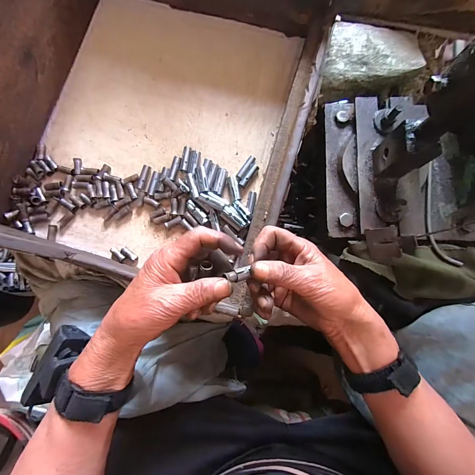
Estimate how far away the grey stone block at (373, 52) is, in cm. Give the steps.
Endpoints: (325, 61), (426, 61)
Actual size: about 15.1 cm
Apparent size = 426 - 325 = 101 px
Focal length: about 260 px
Depth = focal length * actual size / apparent size = 260 * 15.1 / 101 = 38.9 cm
